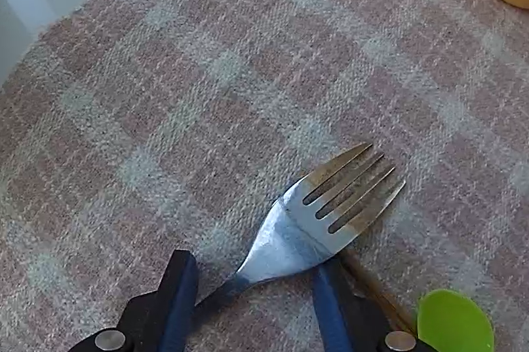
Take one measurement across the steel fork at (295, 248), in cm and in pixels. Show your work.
Actual size ≈ 2.1 cm
Edges: (266, 214), (311, 267)
Apparent size = √((311 - 266)² + (267 - 214)²) = 70 px
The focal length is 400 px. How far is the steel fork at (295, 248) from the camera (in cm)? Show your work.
Depth = focal length · actual size / apparent size = 400 · 2.1 / 70 = 12.0 cm
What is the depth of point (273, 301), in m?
0.12
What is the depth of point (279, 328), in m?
0.12
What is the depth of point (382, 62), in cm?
14.5
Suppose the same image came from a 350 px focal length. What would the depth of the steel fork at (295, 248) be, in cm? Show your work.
Depth = focal length · actual size / apparent size = 350 · 2.1 / 70 = 10.5 cm
